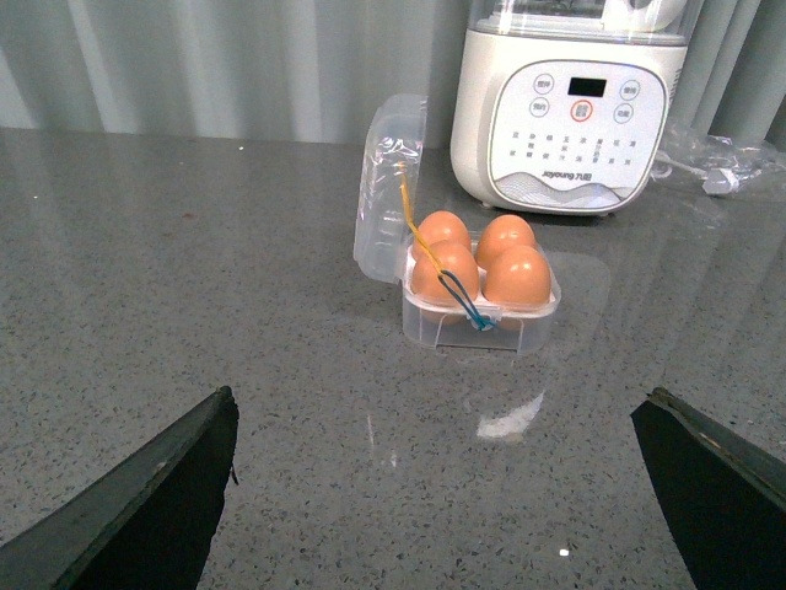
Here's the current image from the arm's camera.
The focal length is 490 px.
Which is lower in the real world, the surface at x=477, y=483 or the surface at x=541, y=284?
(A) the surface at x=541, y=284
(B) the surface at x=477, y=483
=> B
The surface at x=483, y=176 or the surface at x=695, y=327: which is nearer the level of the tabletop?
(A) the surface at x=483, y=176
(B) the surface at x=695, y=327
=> B
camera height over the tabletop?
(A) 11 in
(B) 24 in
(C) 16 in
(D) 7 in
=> D
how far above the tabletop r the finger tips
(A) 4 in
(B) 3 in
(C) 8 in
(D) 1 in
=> A
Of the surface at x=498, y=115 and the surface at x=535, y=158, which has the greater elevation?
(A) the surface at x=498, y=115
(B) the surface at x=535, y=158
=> A
